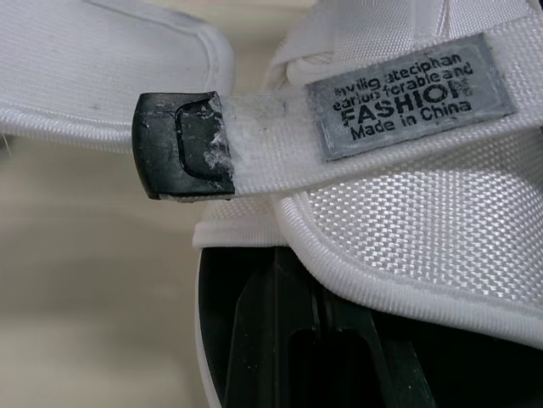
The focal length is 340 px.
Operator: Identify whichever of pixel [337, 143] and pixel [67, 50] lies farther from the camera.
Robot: Pixel [67, 50]
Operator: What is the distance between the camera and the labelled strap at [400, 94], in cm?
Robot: 6.7cm
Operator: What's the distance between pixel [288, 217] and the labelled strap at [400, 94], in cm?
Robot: 3.3cm
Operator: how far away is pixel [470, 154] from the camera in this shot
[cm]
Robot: 6.5cm
